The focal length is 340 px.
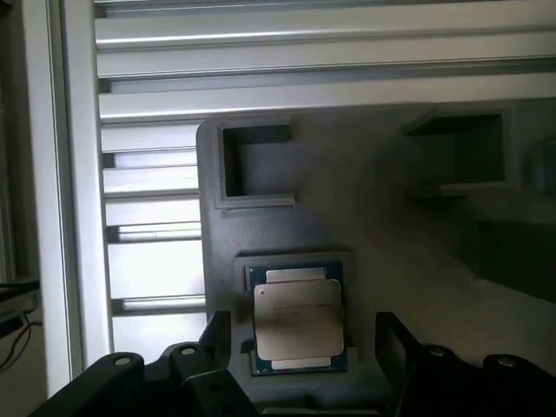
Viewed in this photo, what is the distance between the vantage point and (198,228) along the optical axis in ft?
0.596

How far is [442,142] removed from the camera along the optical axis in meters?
0.175

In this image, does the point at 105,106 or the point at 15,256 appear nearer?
the point at 105,106

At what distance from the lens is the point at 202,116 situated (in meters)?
0.181

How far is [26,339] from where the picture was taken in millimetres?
1013

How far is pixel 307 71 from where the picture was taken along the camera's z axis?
18.1 centimetres

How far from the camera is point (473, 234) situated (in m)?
0.176

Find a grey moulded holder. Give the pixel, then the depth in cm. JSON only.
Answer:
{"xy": [391, 244], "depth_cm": 17.6}

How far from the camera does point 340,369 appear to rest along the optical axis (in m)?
0.166

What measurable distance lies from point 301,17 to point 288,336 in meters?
0.162

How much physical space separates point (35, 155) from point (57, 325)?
0.090m

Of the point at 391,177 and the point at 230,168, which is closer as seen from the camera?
the point at 230,168

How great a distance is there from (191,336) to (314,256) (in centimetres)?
8.0

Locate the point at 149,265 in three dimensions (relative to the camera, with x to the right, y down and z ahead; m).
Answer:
(-0.068, 0.028, 0.182)

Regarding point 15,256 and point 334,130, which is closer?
point 334,130

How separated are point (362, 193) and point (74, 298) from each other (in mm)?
164

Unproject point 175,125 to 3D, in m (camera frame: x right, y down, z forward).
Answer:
(-0.054, -0.046, 0.180)

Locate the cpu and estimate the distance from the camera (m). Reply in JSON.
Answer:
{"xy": [297, 317], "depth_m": 0.161}

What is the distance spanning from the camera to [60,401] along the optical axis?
0.253 ft
